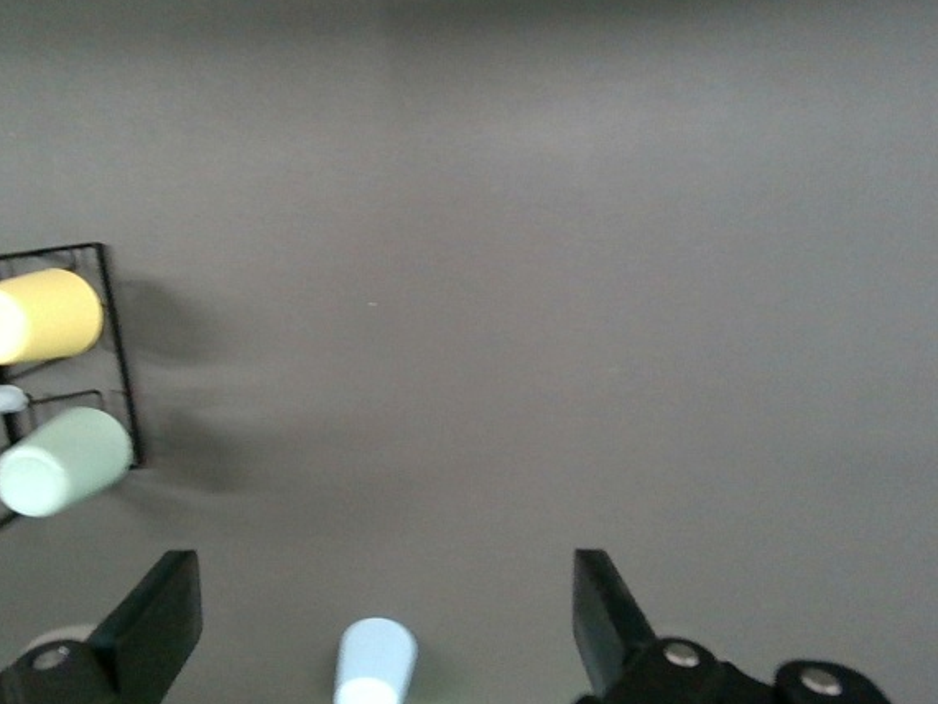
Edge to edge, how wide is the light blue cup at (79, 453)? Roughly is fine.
7cm

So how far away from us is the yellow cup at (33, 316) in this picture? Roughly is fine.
49cm

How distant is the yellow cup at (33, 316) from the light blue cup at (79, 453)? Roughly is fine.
12cm

